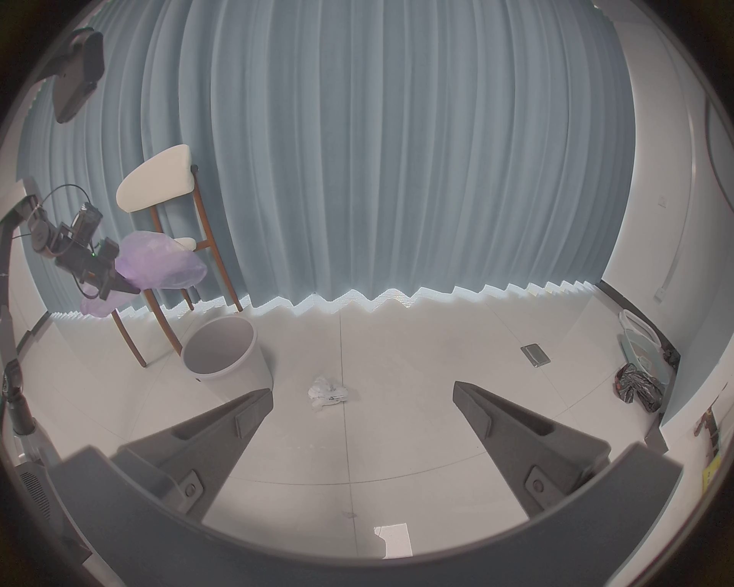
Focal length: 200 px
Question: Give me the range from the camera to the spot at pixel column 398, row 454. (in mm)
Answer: 433 mm.

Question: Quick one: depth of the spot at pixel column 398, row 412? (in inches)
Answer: 21.0 in.

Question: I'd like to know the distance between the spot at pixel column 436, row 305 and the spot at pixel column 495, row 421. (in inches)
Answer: 37.1 in.

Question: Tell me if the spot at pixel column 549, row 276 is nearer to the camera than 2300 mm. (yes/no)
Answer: Yes.

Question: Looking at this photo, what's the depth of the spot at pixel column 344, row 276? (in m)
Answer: 0.924 m.

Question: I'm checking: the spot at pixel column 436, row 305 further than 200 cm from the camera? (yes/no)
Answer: No.

